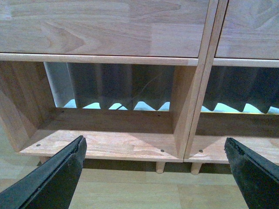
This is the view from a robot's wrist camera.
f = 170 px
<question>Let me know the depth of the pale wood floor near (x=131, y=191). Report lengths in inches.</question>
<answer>It's 24.8 inches away.</answer>
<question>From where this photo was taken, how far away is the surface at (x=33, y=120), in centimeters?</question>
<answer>Somewhere near 65.5 centimeters.</answer>
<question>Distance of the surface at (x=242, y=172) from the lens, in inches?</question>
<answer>It's roughly 3.3 inches from the lens.</answer>
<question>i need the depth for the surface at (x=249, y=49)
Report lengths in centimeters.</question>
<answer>The camera is 38.6 centimeters from the surface at (x=249, y=49).</answer>
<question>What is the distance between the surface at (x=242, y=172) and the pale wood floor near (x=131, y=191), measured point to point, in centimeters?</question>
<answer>Looks like 61.5 centimeters.</answer>
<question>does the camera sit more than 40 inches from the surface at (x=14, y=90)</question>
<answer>no</answer>
